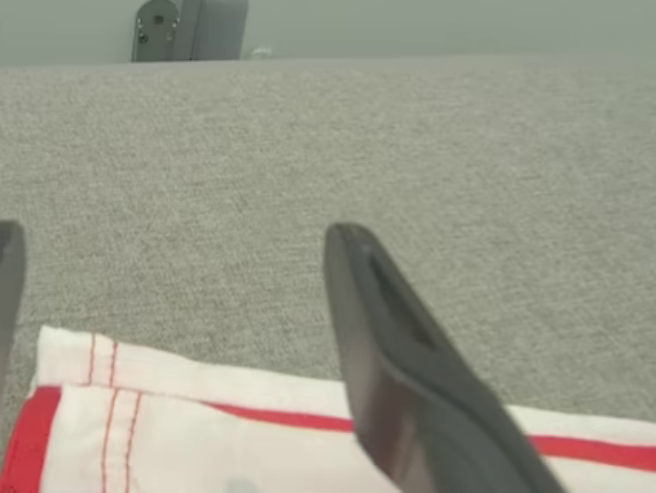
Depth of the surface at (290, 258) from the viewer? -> 8.6 inches.
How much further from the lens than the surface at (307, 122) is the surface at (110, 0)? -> 11.4 inches.
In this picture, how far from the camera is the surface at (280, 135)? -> 10.6 inches.
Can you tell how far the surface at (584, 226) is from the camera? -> 10.6 inches.
